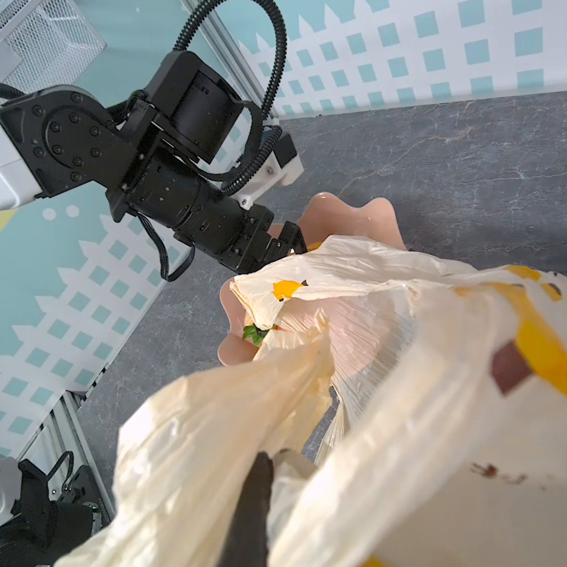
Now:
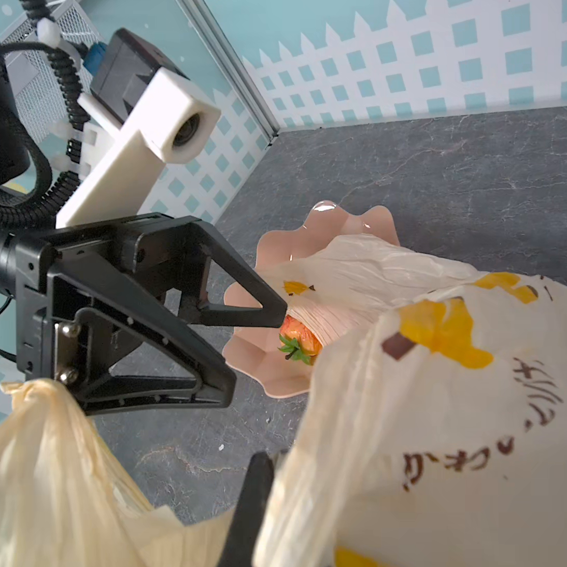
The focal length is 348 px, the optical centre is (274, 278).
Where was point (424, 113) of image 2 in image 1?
[428, 98]
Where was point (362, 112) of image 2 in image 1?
[363, 98]
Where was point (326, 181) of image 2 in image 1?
[325, 171]
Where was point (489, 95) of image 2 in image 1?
[496, 78]
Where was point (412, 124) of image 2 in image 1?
[415, 111]
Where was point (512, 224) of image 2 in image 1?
[520, 216]
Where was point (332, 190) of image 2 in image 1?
[331, 180]
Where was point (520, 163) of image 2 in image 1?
[529, 151]
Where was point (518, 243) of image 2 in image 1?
[526, 236]
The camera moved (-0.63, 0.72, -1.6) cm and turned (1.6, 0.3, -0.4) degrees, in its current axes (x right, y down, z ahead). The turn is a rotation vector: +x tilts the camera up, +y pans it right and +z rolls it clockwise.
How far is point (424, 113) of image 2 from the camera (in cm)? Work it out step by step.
In image 1: (428, 98)
Lens distortion: small, but non-square pixels can throw off triangulation
Depth ≈ 59.7 cm
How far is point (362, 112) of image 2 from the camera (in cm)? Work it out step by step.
In image 1: (363, 98)
Lens distortion: small, but non-square pixels can throw off triangulation
Depth ≈ 67.7 cm
